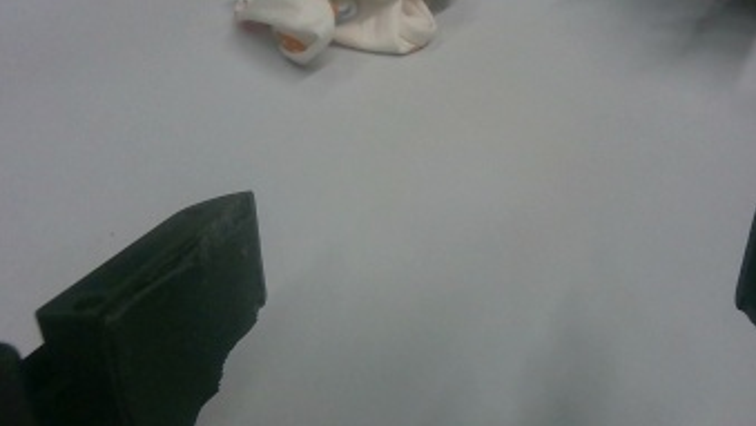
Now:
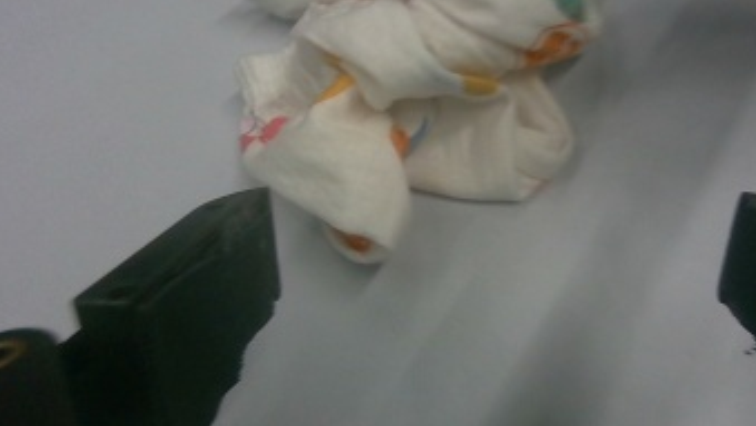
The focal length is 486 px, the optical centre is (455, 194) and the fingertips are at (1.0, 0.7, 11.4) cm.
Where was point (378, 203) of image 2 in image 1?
[315, 20]
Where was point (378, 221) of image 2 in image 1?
[313, 26]
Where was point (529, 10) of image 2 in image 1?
out of view
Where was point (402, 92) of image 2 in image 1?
out of view
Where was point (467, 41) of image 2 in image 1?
out of view
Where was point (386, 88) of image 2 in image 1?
out of view
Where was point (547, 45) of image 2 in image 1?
out of view
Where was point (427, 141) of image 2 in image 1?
[350, 23]
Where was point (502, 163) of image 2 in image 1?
[392, 32]
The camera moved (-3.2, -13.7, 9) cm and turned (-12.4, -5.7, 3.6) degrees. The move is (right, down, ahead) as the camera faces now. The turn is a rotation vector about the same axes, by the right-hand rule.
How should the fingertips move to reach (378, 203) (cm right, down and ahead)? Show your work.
Match in image 1: (315, 20)
Lens distortion: small
With the camera's turn undone = (315, 20) rotated by (12.4, 5.7, -3.6) degrees = (339, -95)
Parallax in y = -95 − 203 = -298 px
Pixels from centre = -95 − 194 = -289 px
Depth = (focal length × move down − pixels from centre × move ahead) / parallax = (486 × (-13.7) − (-289) × 9) / (-298) = (-6658.2 − (-2601)) / (-298) = -4057.2 / (-298) = 13.6 cm
Right of the camera = (x − centre x) × depth / focal length = (378 − 455) × 13.6 / 486 = -2.2 cm
Down from the camera = (y − centre y) × depth / focal length = (203 − 194) × 13.6 / 486 = 0.3 cm
From the fingertips = (right, down, depth) − fingertips = (-2.2, 0.3, 13.6) − (1.0, 0.7, 11.4) = (-3.2, -0.4, 2.2) cm
Is that point where the fingertips would close? no
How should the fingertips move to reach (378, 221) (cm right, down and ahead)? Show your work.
Match in image 1: (313, 26)
Lens distortion: small
With the camera's turn undone = (313, 26) rotated by (12.4, 5.7, -3.6) degrees = (338, -88)
Parallax in y = -88 − 221 = -309 px
Pixels from centre = -88 − 194 = -282 px
Depth = (focal length × move down − pixels from centre × move ahead) / parallax = (486 × (-13.7) − (-282) × 9) / (-309) = (-6658.2 − (-2538)) / (-309) = -4120.2 / (-309) = 13.3 cm
Right of the camera = (x − centre x) × depth / focal length = (378 − 455) × 13.3 / 486 = -2.1 cm
Down from the camera = (y − centre y) × depth / focal length = (221 − 194) × 13.3 / 486 = 0.7 cm
From the fingertips = (right, down, depth) − fingertips = (-2.1, 0.7, 13.3) − (1.0, 0.7, 11.4) = (-3.1, 0.0, 1.9) cm
Is that point where the fingertips would close? no
